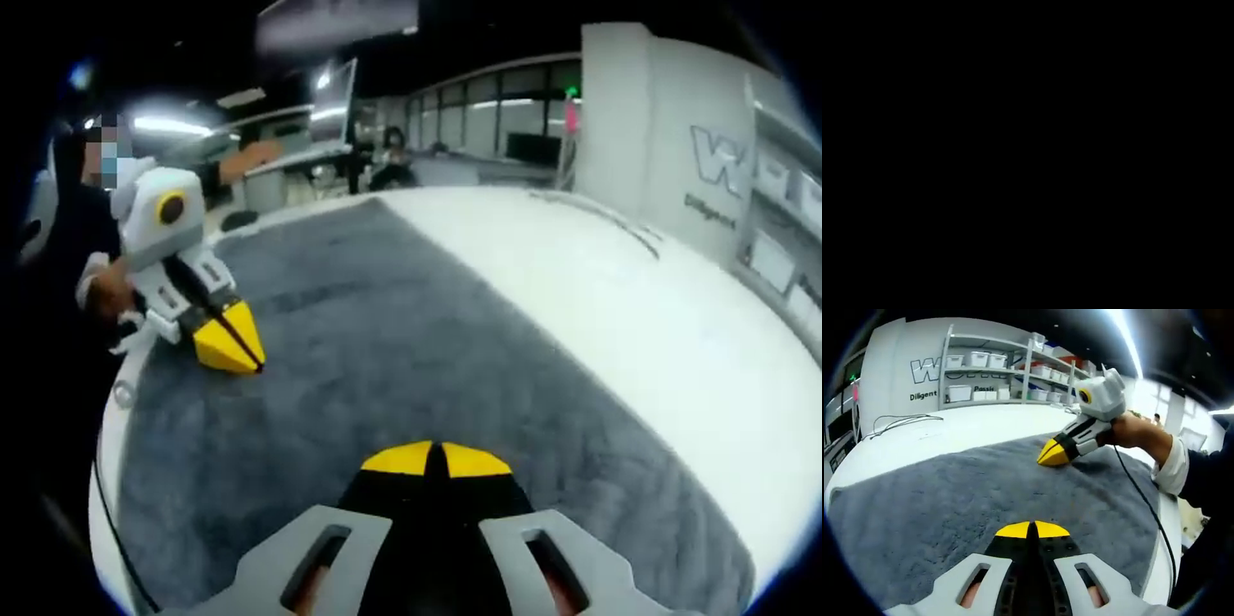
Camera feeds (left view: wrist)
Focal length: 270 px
**Does point [463, 396] fall at a range of less than 8.6 centimetres from the camera? Reply YES or NO.**
NO

**How far from the camera would you say point [515, 127] is? No need to be exact. Spell it out.**
Three hundred thirty-five centimetres

**Estimate depth: the towel located at [385, 322]. No need to be exact. Spell it out.**
Twenty centimetres

**Need depth of the table located at [617, 295] from the camera. No need to be exact. Spell it out.**
Twenty-five centimetres

**Looking at this photo, what's the depth of point [336, 388]? No need to be exact. Spell it out.**
Fifteen centimetres

**Please tell me the depth of point [656, 337] as seen from the camera. No need to be exact. Spell it out.**
Nineteen centimetres

